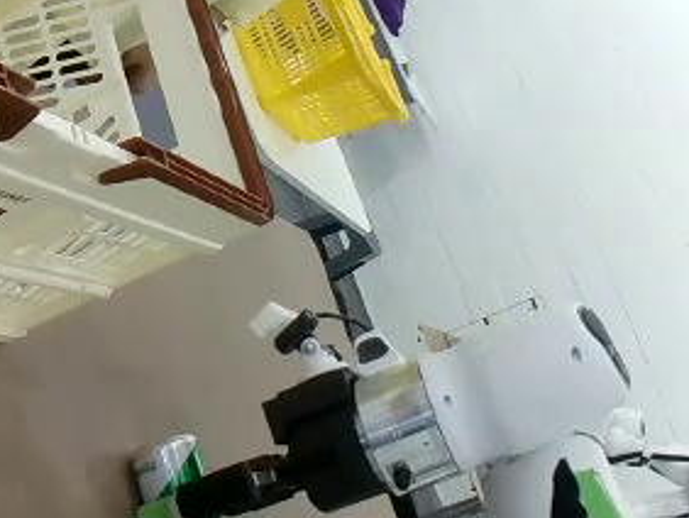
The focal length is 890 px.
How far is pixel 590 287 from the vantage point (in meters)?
4.380

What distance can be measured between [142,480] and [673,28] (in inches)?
170.89

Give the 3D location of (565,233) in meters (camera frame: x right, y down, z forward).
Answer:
(1.136, -0.137, 4.445)

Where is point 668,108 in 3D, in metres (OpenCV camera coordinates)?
(1.663, -0.774, 4.291)

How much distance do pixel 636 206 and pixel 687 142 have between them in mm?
423

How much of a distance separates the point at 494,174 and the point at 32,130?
4.410 meters

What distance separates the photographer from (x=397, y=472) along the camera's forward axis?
1.928 ft

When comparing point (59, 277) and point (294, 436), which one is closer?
point (59, 277)

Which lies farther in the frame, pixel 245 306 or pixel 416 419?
pixel 245 306

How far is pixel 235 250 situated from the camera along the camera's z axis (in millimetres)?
1044

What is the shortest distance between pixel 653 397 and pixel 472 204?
137.2 cm

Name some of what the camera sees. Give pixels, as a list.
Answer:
- small yellow mesh basket (323, 54)

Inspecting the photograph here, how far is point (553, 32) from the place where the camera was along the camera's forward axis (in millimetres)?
4539

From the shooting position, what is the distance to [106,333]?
0.689 metres

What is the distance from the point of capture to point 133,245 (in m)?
0.472

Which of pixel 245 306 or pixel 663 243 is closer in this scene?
pixel 245 306

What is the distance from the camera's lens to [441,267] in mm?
4683

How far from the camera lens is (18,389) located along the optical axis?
0.550m
